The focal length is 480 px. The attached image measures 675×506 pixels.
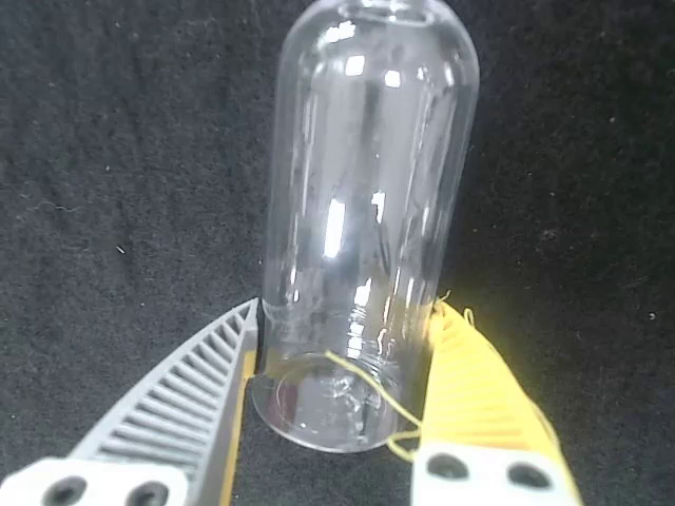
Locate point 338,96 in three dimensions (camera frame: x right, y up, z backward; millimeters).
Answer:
(3, 32, -101)

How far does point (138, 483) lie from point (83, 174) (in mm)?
107

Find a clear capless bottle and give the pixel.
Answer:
(364, 179)

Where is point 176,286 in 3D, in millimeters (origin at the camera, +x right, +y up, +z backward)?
(-48, -13, -155)

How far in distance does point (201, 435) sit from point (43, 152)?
0.358 feet

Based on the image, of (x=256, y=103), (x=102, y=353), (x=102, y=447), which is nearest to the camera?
(x=102, y=447)

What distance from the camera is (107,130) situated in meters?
0.142

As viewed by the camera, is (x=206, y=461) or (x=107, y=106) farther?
(x=107, y=106)

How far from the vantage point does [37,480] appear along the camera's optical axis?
7.0 cm

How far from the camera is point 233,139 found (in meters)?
0.137

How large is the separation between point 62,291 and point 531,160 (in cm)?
15.1

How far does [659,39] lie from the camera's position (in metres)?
0.115

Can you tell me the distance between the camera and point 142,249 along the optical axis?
152 millimetres

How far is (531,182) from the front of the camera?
0.130 m

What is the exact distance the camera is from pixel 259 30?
128 millimetres

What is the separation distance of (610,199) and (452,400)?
7.3 cm

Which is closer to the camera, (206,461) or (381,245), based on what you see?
(206,461)

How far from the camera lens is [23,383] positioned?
0.576 feet
